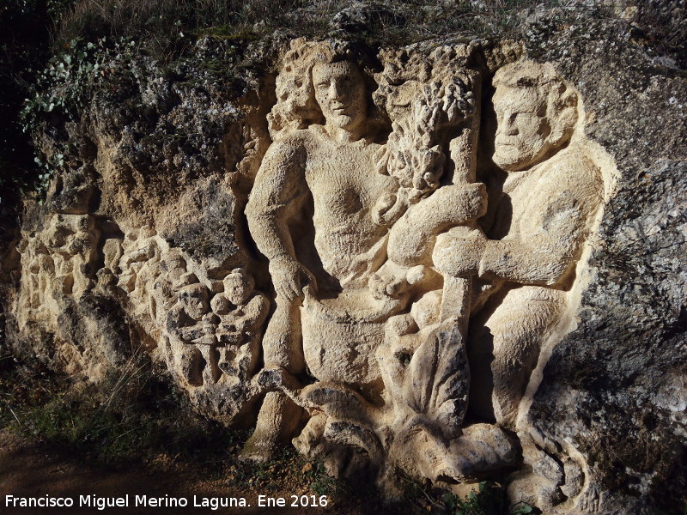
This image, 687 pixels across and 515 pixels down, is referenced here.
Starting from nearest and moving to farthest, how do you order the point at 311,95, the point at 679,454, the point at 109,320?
the point at 679,454, the point at 311,95, the point at 109,320

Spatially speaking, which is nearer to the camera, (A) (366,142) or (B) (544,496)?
(B) (544,496)

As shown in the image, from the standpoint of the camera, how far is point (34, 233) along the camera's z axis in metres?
4.95

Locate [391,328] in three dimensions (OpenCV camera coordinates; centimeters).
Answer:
(33, 48, 375)

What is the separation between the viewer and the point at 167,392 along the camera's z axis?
179 inches

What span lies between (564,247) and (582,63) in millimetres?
1108

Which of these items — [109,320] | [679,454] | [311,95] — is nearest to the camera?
[679,454]

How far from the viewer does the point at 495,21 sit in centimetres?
391

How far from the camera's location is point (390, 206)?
379 cm

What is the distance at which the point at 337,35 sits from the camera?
3801mm

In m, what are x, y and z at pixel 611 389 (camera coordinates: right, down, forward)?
(1.58, 0.78, 3.24)

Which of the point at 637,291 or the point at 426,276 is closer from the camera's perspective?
the point at 637,291

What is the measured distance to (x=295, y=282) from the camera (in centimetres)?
391

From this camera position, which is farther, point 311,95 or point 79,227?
point 79,227

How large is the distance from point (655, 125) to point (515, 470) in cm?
222

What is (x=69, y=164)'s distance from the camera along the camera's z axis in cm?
458

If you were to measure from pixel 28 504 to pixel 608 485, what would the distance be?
12.3 ft

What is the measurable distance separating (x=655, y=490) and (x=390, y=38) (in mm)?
3332

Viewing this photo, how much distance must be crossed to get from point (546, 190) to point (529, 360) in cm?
106

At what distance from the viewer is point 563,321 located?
340 cm

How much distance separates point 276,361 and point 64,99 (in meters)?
2.75

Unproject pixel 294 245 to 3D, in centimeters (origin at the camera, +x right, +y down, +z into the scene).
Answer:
(-37, -9, 415)

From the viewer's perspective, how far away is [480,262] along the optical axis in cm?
344
